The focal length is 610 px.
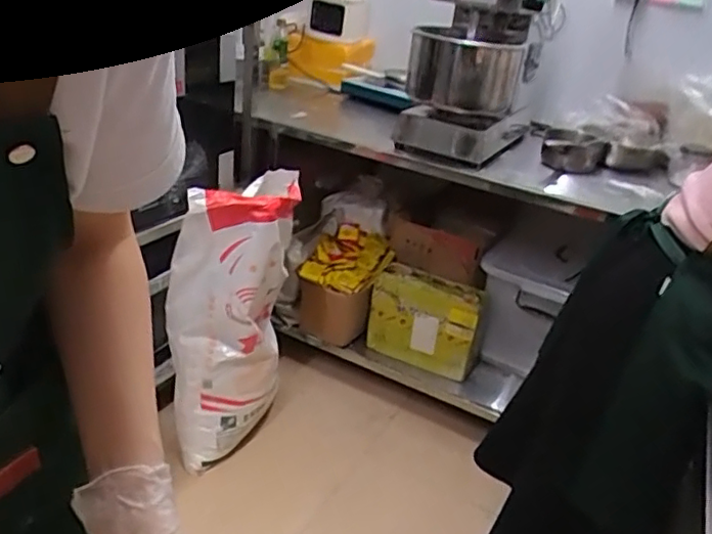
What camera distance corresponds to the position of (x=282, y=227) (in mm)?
1444

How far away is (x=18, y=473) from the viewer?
439 mm

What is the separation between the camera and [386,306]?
1.847 m

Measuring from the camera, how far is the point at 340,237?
2008 millimetres

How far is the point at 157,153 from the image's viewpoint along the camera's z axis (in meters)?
0.378

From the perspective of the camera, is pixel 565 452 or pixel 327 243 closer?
pixel 565 452

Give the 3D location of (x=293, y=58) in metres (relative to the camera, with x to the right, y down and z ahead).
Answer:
(-0.216, -0.715, 2.105)

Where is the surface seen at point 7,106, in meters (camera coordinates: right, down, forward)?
(-0.154, -0.071, 0.271)

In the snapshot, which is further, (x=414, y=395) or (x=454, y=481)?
(x=414, y=395)

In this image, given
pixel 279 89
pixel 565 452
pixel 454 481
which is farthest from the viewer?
pixel 279 89

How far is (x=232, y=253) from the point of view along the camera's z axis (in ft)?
4.585

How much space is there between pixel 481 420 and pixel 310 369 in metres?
0.588

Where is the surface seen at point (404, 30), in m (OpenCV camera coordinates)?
(0.158, -0.768, 1.987)

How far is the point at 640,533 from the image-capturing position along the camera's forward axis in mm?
865

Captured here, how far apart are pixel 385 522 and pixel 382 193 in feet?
3.428

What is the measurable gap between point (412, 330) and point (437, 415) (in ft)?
0.849

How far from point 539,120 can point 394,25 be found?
59.5cm

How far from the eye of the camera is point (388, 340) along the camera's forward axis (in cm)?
187.7

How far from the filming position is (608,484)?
0.920m

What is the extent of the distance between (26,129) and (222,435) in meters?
1.392

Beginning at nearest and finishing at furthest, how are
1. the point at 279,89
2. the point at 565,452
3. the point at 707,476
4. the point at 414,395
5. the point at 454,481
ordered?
the point at 707,476, the point at 565,452, the point at 454,481, the point at 414,395, the point at 279,89

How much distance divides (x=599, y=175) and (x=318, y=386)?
104.9cm

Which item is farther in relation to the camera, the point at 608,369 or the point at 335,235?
the point at 335,235
